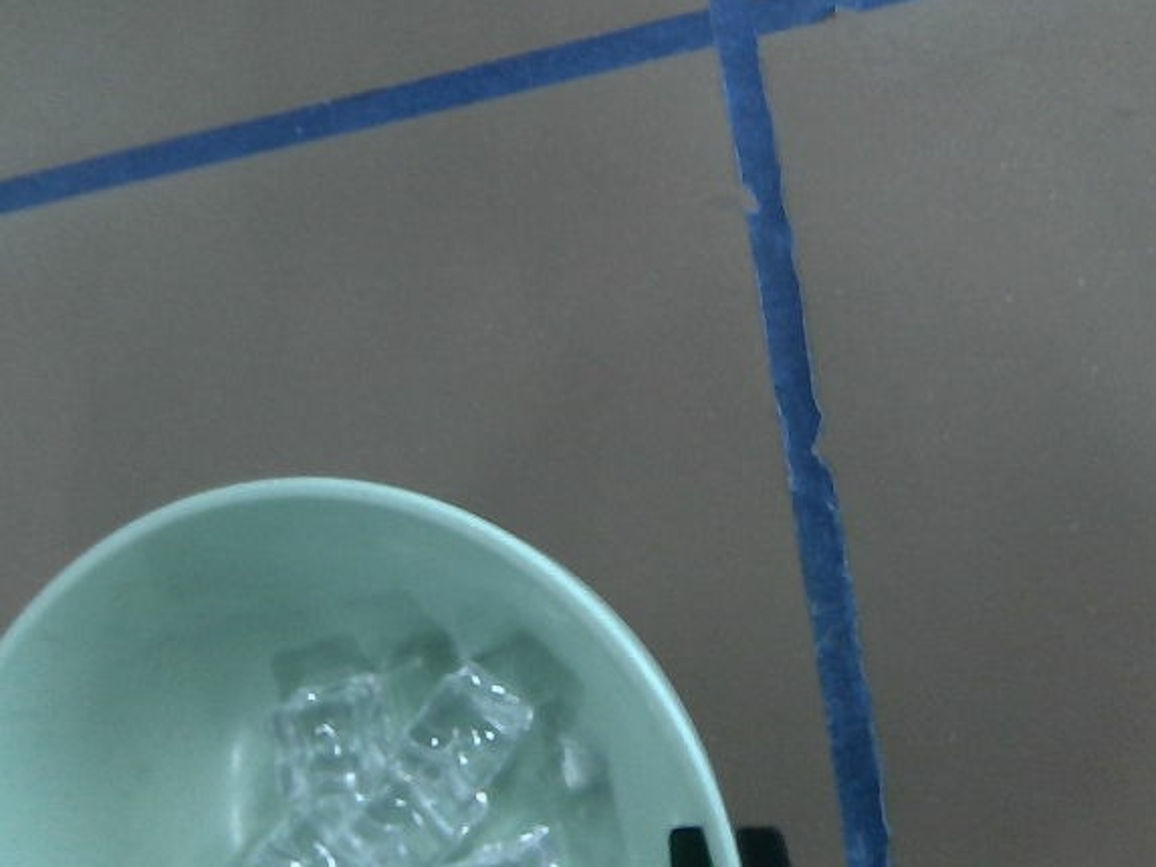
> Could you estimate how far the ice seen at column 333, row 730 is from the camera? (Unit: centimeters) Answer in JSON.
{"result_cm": 20}
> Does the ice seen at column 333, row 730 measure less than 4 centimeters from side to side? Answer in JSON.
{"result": true}
